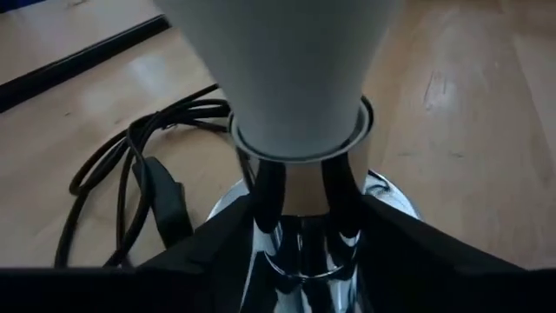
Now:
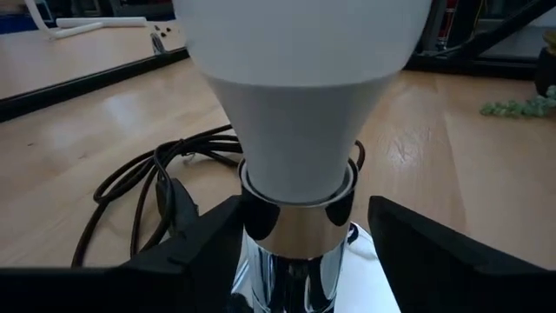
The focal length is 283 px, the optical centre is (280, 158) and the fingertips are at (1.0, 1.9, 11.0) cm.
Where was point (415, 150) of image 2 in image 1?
[476, 85]
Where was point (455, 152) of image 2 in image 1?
[530, 83]
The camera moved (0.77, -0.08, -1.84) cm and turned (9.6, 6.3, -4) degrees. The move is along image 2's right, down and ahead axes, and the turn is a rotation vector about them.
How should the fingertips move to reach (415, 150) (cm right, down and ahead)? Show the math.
In image 1: (476, 85)
Lens distortion: small, but the shift is too small to rely on once the turn is undone
Depth: about 25.5 cm
Right of the camera = (x - centre x) * depth / focal length = (415 - 280) * 25.5 / 283 = 12.2 cm
Down from the camera = (y - centre y) * depth / focal length = (150 - 158) * 25.5 / 283 = -0.7 cm
From the fingertips = (right, down, depth) - fingertips = (12.2, -0.7, 25.5) - (1.0, 1.9, 11.0) = (11.2, -2.6, 14.5) cm
Would closing now pinch that exact spot? no
